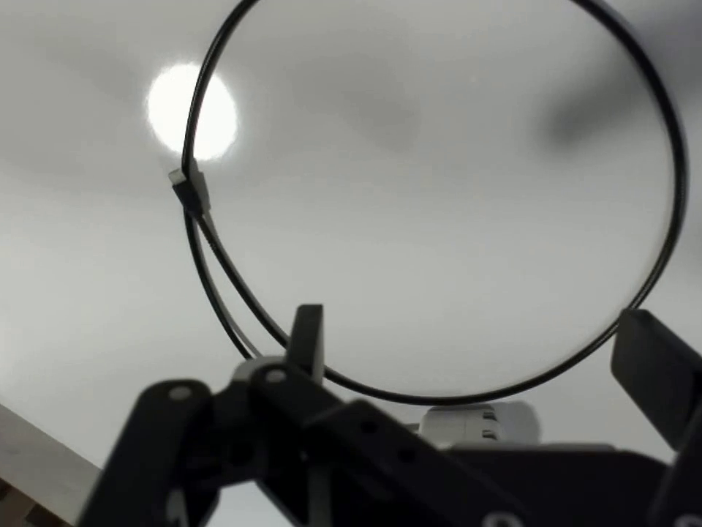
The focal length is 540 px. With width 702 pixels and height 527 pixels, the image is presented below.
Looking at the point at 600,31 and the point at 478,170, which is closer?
the point at 600,31

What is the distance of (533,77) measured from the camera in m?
0.201

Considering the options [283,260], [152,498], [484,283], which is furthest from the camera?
[283,260]

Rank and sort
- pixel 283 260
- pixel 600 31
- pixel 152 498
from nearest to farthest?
pixel 152 498
pixel 600 31
pixel 283 260

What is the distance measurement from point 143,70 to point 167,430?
0.196m

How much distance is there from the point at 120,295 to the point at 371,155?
179mm

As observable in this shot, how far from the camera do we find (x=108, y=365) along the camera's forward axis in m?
0.357

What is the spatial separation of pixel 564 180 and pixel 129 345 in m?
0.272

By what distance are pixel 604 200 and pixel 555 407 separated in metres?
0.124

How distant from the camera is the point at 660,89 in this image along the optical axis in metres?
0.191

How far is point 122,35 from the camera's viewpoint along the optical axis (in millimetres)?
238

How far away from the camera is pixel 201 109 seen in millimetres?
246

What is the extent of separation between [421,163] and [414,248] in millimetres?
42

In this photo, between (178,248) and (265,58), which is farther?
(178,248)

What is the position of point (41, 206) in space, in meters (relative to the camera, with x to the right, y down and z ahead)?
(-0.168, -0.031, 0.300)

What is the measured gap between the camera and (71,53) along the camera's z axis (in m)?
0.249

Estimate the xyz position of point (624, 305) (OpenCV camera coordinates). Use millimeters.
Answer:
(125, 19, 240)

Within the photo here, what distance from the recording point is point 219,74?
0.774 feet

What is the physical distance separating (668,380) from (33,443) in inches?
17.97

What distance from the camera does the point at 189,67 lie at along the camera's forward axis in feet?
0.780

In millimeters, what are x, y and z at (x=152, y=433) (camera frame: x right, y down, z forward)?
(-35, 30, 97)

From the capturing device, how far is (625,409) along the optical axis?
0.274 metres

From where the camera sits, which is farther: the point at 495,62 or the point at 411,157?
the point at 411,157
